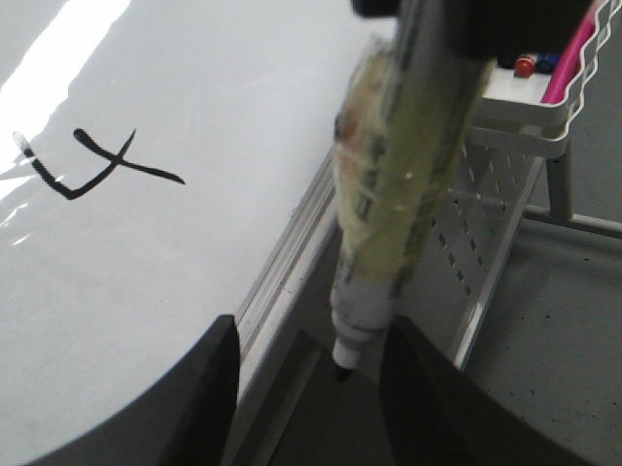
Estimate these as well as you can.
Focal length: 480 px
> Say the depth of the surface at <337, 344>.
It's about 120 mm away.
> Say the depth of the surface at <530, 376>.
It's about 927 mm away.
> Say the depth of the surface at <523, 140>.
It's about 409 mm away.
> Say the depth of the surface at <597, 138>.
It's about 1171 mm away.
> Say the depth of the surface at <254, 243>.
It's about 200 mm away.
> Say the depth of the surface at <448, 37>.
It's about 68 mm away.
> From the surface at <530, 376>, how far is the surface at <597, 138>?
roughly 614 mm
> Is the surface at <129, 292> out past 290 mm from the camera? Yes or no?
No
